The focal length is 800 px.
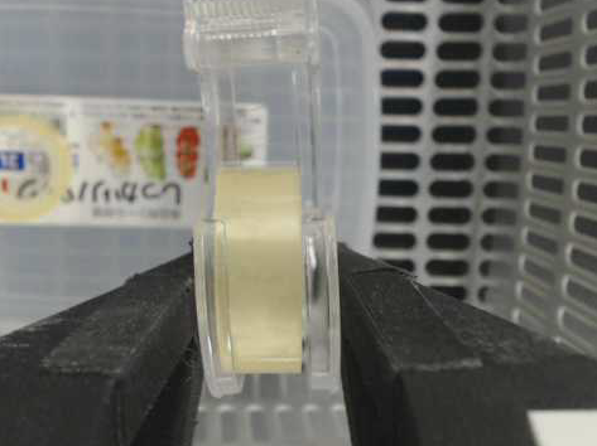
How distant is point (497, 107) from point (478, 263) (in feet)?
0.277

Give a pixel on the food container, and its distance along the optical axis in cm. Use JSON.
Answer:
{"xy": [51, 73], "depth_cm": 32.5}

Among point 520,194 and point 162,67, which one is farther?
point 520,194

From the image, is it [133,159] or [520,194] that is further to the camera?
[520,194]

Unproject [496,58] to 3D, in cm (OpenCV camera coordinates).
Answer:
(10.4, -8.7, 42.5)

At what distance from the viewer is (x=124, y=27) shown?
0.325 m

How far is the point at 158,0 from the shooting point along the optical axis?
1.065ft

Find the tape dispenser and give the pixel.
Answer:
(265, 237)

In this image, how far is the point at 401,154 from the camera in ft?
1.400

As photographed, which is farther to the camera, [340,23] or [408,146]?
[408,146]

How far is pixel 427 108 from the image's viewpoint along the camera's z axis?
0.419m

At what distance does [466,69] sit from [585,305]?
0.449 feet

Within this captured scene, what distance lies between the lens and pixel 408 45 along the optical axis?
420mm

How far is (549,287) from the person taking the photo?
15.36 inches

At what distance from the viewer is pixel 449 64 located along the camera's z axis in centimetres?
41.8

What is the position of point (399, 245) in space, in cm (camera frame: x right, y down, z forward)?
(5.4, 1.2, 43.4)

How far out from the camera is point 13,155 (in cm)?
32.6

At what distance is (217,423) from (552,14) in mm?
253

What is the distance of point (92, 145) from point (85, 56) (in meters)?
0.036
